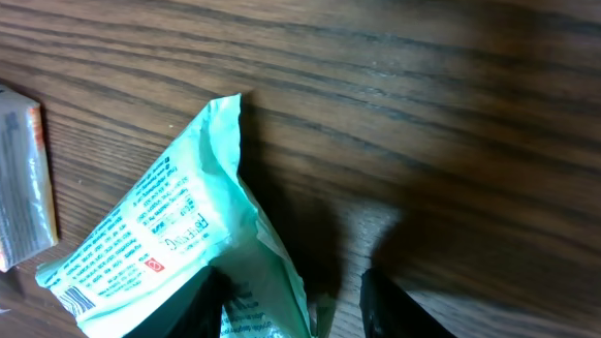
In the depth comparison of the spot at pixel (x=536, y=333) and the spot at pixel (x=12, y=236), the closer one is the spot at pixel (x=536, y=333).
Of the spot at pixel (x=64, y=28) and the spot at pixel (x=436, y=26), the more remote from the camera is the spot at pixel (x=64, y=28).
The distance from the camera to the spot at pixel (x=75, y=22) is 4.2 inches.
